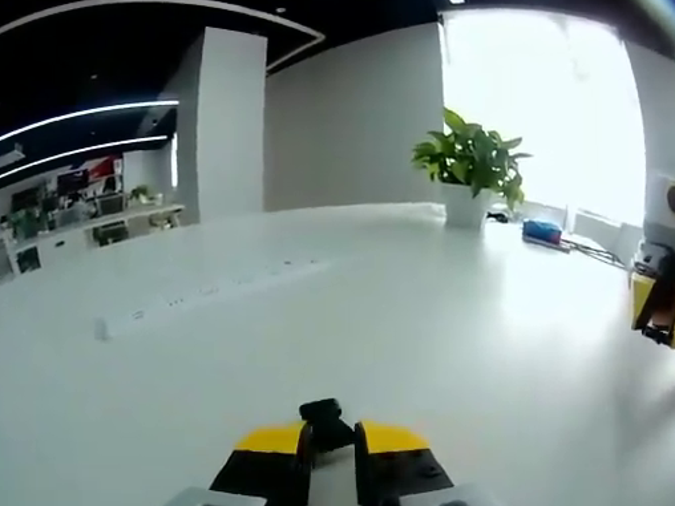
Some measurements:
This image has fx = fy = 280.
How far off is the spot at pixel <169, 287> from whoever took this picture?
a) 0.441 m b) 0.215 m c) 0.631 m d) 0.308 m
d) 0.308 m
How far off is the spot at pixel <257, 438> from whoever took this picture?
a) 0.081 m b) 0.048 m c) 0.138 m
a) 0.081 m
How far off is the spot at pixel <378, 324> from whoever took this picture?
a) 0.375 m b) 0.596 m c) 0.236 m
c) 0.236 m
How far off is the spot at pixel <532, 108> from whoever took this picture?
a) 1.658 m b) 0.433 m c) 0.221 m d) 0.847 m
a) 1.658 m
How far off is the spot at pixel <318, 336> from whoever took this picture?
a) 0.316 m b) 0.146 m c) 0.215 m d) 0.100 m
c) 0.215 m
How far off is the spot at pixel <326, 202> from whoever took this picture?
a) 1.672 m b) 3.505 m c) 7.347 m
b) 3.505 m
